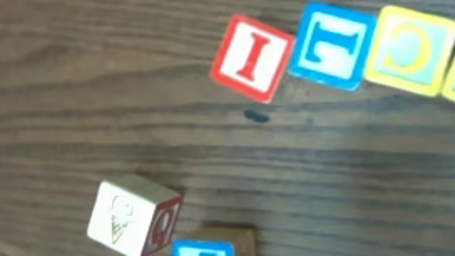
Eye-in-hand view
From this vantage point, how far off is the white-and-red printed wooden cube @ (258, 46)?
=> about 0.225 m
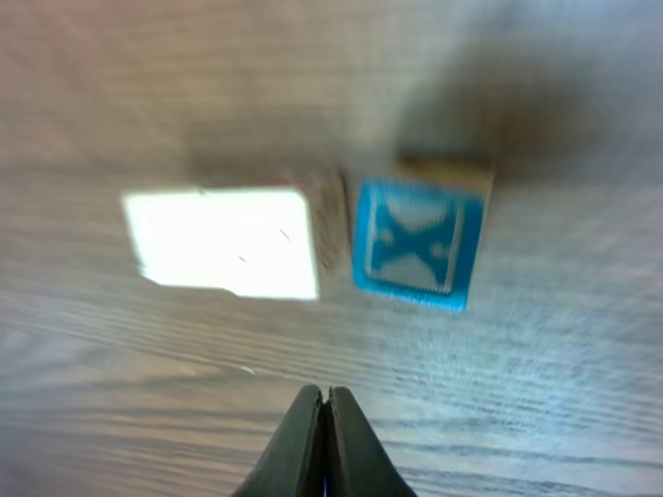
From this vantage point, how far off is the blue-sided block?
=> about 0.110 m
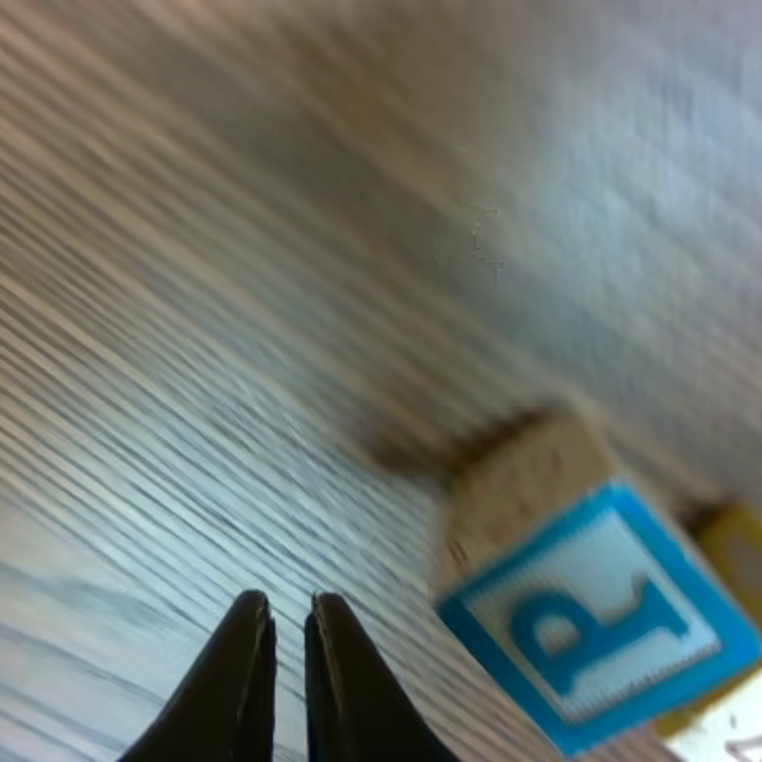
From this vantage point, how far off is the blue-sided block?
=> about 0.085 m
